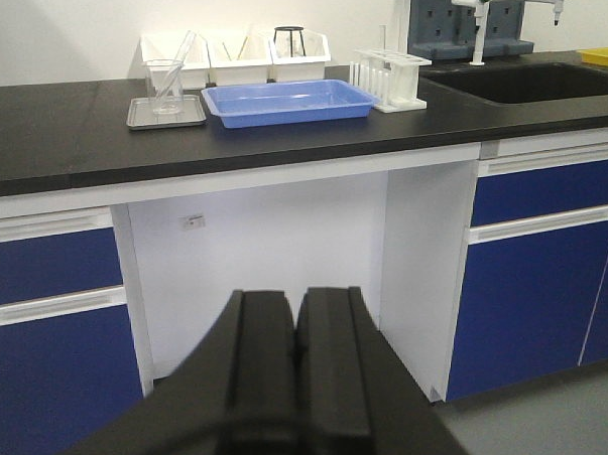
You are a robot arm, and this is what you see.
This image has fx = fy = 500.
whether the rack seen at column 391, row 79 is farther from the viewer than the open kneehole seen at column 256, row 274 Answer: no
